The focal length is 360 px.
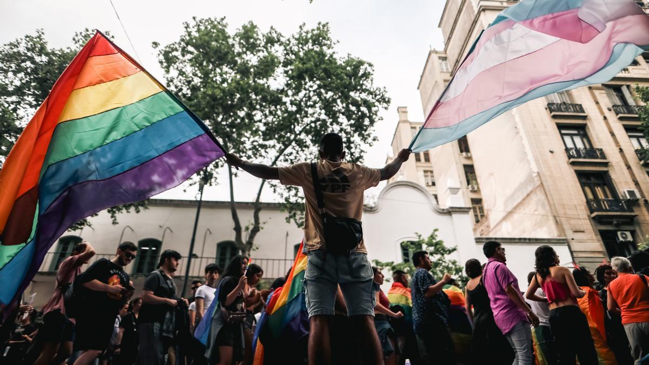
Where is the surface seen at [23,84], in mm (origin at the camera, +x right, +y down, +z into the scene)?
(-12648, -4114, 15141)

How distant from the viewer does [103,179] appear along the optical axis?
359 cm

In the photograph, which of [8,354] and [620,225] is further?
[620,225]

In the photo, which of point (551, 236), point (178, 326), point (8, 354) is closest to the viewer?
point (178, 326)

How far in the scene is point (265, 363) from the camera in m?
3.96

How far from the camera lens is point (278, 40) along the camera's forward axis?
18562 millimetres

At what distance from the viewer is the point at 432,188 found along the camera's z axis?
3634 cm

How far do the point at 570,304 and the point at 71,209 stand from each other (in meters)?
5.39

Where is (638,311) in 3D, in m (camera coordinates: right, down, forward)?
(3.86, 1.58, 4.43)

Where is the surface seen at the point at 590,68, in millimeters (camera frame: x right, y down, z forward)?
(2531, -1079, 3424)

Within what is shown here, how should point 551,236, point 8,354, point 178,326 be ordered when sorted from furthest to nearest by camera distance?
point 551,236 > point 8,354 > point 178,326

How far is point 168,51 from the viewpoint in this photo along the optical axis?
17516 millimetres

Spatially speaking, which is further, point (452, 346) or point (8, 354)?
point (8, 354)

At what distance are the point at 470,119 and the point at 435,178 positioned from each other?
97.3 ft

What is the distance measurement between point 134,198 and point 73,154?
69cm

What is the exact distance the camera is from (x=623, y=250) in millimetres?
18375

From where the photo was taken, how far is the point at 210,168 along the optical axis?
1867cm

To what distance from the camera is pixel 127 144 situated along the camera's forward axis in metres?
3.78

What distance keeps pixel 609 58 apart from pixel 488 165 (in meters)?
23.5

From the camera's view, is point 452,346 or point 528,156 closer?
point 452,346

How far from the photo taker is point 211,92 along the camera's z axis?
1603cm

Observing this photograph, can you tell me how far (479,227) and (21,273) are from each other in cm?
2691

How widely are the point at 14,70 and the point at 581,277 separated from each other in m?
20.2
